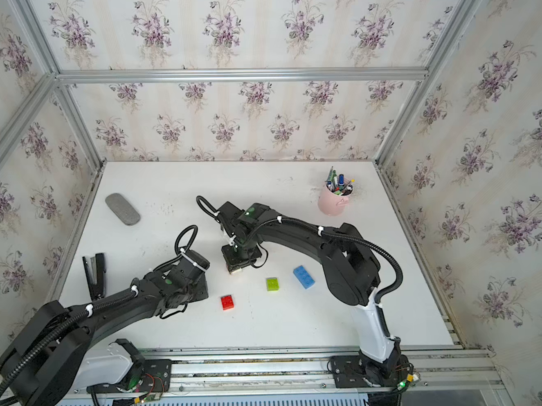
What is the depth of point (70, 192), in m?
1.08
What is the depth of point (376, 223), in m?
1.06
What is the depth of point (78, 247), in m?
0.97
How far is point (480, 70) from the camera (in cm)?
80.1
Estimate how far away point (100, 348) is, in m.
0.58
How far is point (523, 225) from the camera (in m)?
0.69
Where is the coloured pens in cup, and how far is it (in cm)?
(336, 183), 102.7 cm
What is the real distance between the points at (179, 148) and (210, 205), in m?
0.50
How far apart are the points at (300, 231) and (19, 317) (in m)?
0.78
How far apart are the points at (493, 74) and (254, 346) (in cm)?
93.8
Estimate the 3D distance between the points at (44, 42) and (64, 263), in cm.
67.9
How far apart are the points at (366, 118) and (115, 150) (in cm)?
98.0
